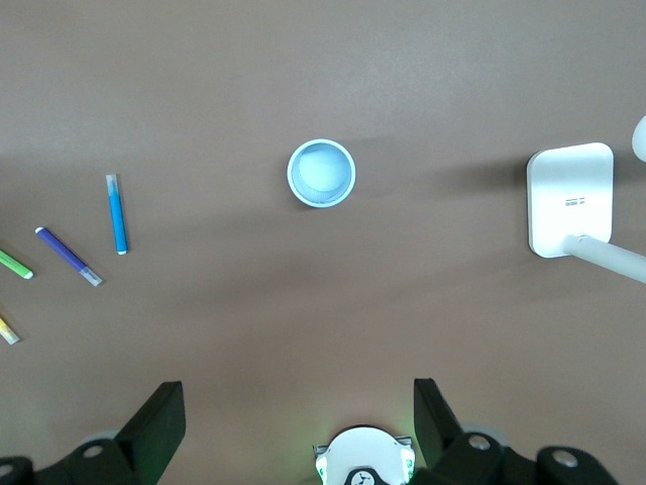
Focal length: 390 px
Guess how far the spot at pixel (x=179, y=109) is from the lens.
Depth: 59 cm.

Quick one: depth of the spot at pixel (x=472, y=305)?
It's 66 cm away.

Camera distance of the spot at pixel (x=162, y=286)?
I'd say 67 cm.

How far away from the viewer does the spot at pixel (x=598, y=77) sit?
55 cm, roughly.

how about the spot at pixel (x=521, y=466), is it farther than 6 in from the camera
No.

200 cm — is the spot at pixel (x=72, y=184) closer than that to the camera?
Yes.

